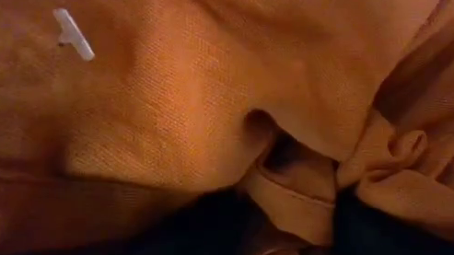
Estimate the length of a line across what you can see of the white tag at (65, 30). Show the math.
True size ≈ 1.4 cm
Edge pixels: (53, 10), (84, 60)
Size in pixels = √((84 - 53)² + (60 - 10)²) = 59 px
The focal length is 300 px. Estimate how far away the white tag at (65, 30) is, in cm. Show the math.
Distance from the camera = focal length × true size / size in pixels = 300 × 1.4 / 59 = 7.1 cm
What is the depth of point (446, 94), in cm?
8.9
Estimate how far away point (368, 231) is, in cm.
7.3
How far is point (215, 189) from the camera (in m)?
0.078
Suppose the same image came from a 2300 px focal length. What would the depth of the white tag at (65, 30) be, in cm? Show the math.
Distance from the camera = focal length × true size / size in pixels = 2300 × 1.4 / 59 = 54.6 cm
